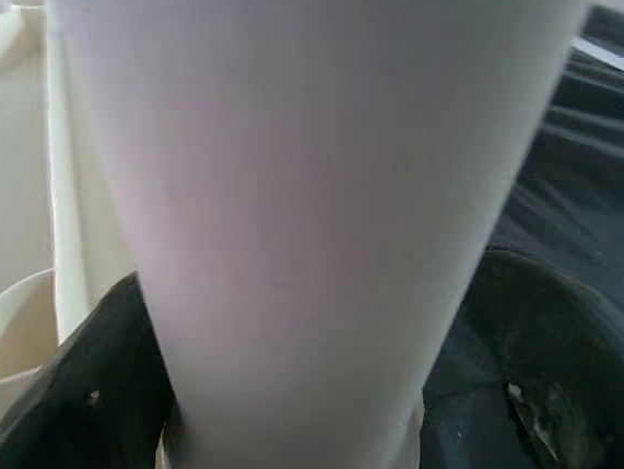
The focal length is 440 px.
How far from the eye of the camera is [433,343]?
7.8 centimetres

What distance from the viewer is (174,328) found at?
61mm

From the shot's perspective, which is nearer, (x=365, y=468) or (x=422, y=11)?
(x=422, y=11)

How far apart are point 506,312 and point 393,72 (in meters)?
0.047

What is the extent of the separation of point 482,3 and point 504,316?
48 mm

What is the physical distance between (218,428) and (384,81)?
52 mm

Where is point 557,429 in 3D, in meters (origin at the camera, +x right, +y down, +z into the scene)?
(0.036, 0.028, 0.066)

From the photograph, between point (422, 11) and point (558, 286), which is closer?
point (422, 11)

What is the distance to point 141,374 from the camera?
2.47 inches

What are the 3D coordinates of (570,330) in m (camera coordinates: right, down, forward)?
(0.037, 0.014, 0.065)

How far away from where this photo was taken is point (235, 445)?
0.210 feet

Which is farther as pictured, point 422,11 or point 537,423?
point 537,423

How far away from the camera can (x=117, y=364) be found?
0.060 metres

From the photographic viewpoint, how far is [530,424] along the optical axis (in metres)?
0.070

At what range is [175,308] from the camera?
2.36 inches

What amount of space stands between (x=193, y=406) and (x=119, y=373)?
0.040ft

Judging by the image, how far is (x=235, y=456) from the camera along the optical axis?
65 millimetres

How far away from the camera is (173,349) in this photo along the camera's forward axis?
63 mm

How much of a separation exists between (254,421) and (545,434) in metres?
0.044

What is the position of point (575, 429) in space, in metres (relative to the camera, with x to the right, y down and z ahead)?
(0.037, 0.027, 0.063)

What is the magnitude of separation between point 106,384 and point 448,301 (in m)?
0.051
